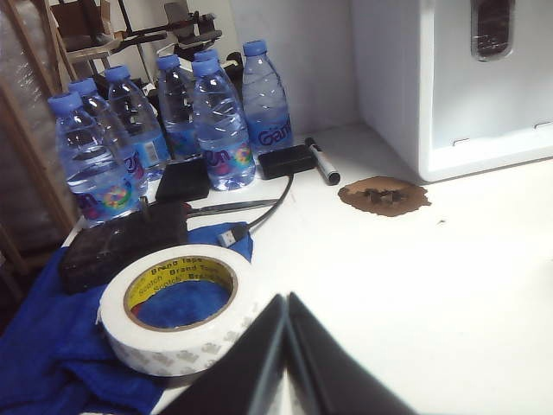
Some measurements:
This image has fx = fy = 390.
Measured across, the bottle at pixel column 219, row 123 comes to 6.4 cm.
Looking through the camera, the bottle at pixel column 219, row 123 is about 49.4 cm away.
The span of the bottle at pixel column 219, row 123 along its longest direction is 16.4 cm.
